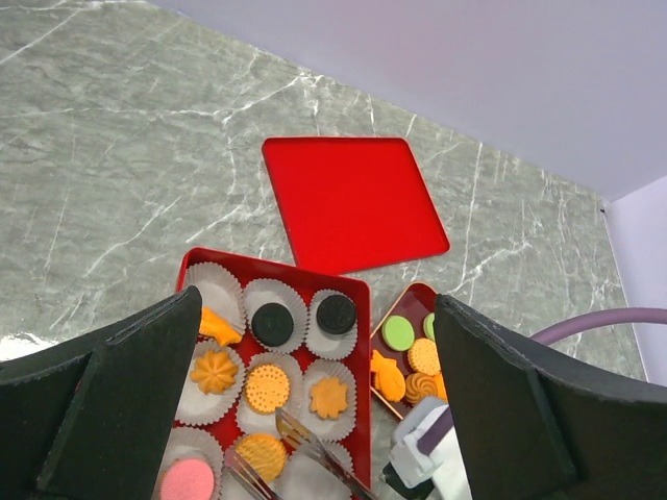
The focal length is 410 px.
Side offset from my fingertips to the red box located at (362, 344)? Answer in mm. Return JSON. Use signs: + is right. Answer: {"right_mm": 37}
Does the end effector need a leftward or rightward shift to align with the pink disc located at (190, 481)? Return JSON. Answer: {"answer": "left"}
Forward gap along the tool axis between gripper tips and the red box located at (362, 344)? Answer in mm. Return JSON. Answer: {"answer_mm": 127}
Estimate the left/right move needed to align the gripper with the dark red tray located at (409, 300). Answer in mm. Return JSON. Use signs: + is right. Answer: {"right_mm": 105}
whats the distance gripper tips -> the orange round cookie located at (261, 455)
Answer in mm. Return JSON. Answer: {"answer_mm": 287}
What's the forward offset of the dark red tray located at (409, 300) from the fingertips along the tool axis? Answer in mm. Return JSON. Answer: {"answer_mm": 216}
